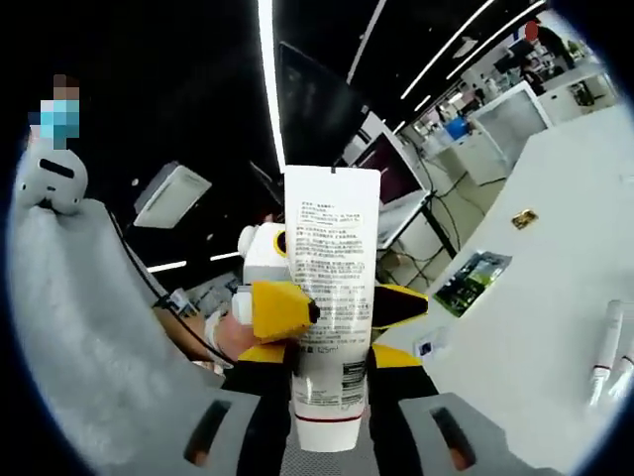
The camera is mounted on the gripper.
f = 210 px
1. what is distance of the surface at (x=439, y=97) to the camera
Tell me briefly.
The camera depth at the surface at (x=439, y=97) is 11.7 ft.
2. The surface at (x=159, y=178) — depth? Answer in a sentence.
In camera coordinates, the surface at (x=159, y=178) has a depth of 5.7 ft.
3. Looking at this photo, is the surface at (x=412, y=273) or the surface at (x=299, y=382) farther from where the picture was taken? Answer in a sentence.
Between the surface at (x=412, y=273) and the surface at (x=299, y=382), the one lying at greater depth is the surface at (x=412, y=273).
4. At what distance from the camera does the surface at (x=465, y=255) appear? Answer in a sentence.
Seen from the camera, the surface at (x=465, y=255) lies at a depth of 1.4 ft.
5. Say whether the surface at (x=196, y=186) is located less than 4 ft from the camera that shot this. Answer yes or no.
no
6. Estimate how far from the lens the surface at (x=184, y=267) is. Answer in a sentence.
The z-distance from the camera to the surface at (x=184, y=267) is 12.5 ft.
7. Compute the norm of the vector from the surface at (x=196, y=186) to the surface at (x=159, y=178). Answer in a sentence.
The segment joining the surface at (x=196, y=186) and the surface at (x=159, y=178) has a length of 2.2 ft.
